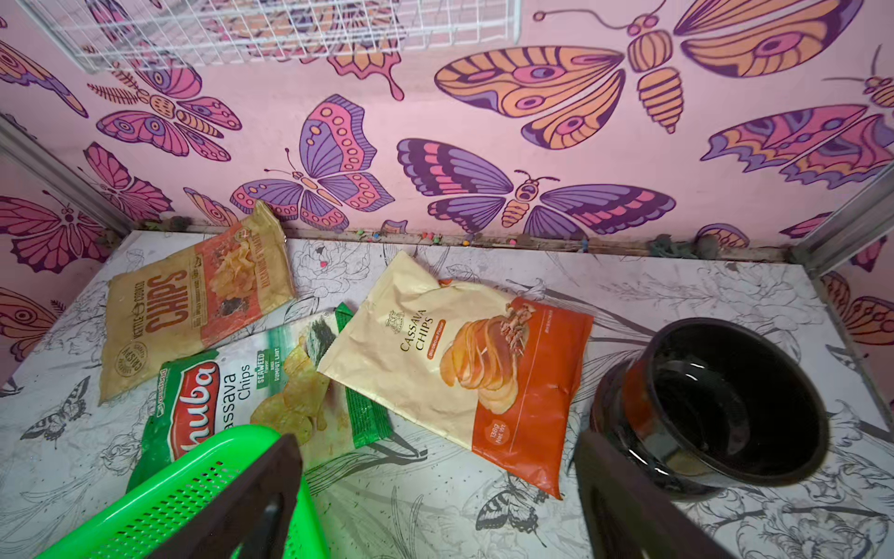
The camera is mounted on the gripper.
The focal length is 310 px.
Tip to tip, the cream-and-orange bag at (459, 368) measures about 28 centimetres.
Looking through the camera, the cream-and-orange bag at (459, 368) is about 38 centimetres away.
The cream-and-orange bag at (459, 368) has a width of 18 centimetres.
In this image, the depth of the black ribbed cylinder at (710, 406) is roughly 23 centimetres.
